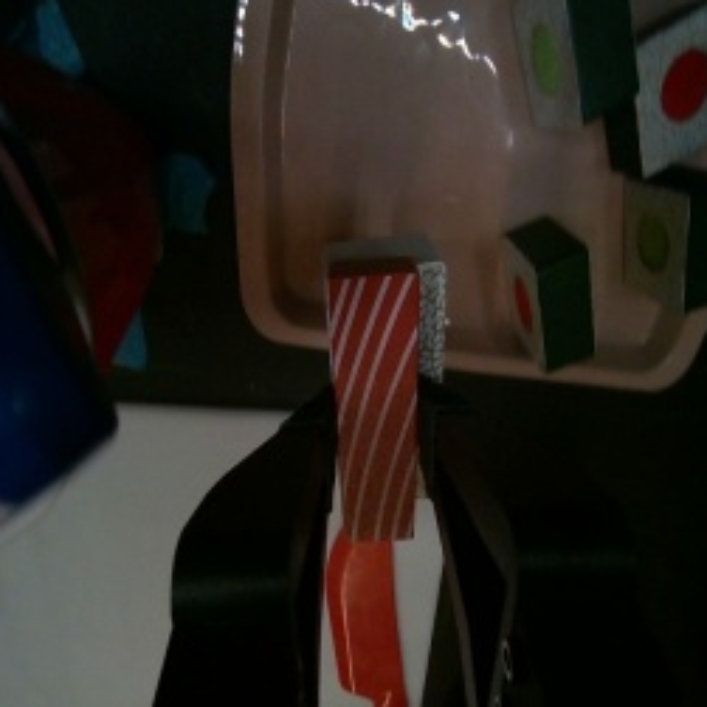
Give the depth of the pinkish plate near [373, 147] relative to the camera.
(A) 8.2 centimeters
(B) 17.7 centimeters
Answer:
B
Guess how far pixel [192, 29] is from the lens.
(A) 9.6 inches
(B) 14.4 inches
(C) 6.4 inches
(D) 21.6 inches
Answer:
C
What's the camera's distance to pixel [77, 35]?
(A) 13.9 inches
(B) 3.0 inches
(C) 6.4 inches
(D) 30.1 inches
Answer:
C
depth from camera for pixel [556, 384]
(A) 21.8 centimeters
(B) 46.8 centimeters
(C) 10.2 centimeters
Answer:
A
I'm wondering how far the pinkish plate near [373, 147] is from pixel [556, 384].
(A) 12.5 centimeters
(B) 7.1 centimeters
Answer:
A
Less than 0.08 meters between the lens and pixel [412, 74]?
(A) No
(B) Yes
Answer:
A
